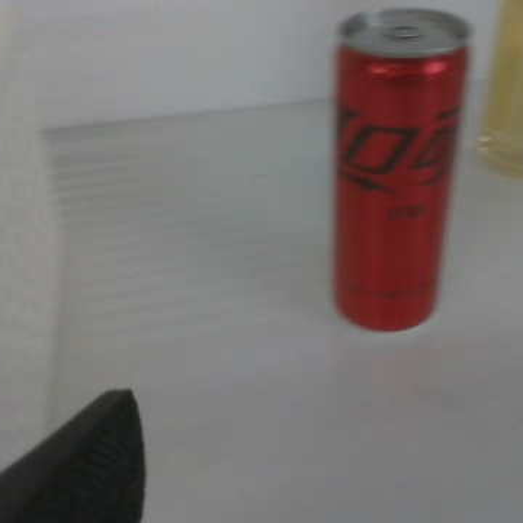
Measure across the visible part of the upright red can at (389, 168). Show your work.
Physical size ≈ 5.0 cm
Edges: (336, 165), (452, 173)
Size in the image = √((452 - 336)² + (173 - 165)²) = 116 px
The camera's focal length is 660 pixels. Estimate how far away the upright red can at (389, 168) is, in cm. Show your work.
Depth = focal length · physical size / size in the image = 660 · 5.0 / 116 = 28.4 cm
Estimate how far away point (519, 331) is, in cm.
33.4
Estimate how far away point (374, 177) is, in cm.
27.7
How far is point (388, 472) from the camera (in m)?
0.267
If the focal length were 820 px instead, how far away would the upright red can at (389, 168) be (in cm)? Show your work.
Depth = focal length · physical size / size in the image = 820 · 5.0 / 116 = 35.3 cm
